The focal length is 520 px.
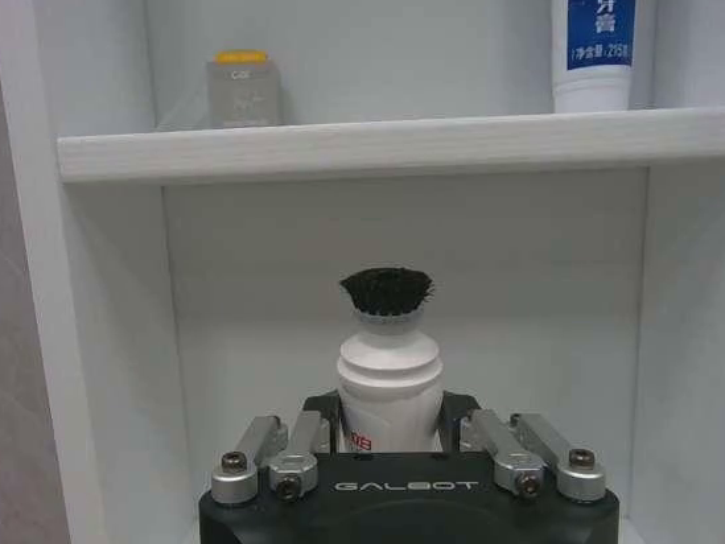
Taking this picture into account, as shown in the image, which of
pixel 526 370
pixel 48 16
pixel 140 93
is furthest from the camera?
pixel 526 370

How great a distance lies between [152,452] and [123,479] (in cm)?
2.8

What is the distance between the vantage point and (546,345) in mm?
293

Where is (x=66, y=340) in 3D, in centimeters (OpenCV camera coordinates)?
(-11.3, 2.6, 19.7)

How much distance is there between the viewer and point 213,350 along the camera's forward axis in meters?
0.30

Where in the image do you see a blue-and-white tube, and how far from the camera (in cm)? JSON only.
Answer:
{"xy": [596, 37], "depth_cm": 22.8}

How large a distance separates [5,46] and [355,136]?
13.0 cm

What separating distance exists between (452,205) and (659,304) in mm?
118

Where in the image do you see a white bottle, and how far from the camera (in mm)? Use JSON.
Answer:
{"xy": [391, 386], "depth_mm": 182}

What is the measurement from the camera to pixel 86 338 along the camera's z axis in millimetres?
203

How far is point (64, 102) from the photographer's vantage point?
19.9 cm

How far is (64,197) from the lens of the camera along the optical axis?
0.20 metres

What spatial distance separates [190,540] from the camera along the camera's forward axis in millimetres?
281

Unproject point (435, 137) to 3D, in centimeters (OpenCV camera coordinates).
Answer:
(2.6, -4.8, 18.9)

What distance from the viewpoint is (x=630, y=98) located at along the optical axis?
270 millimetres

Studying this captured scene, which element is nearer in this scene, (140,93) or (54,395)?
(54,395)

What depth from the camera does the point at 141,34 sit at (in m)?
0.27

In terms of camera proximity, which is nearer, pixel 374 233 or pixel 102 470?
pixel 102 470

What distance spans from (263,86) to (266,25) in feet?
0.17
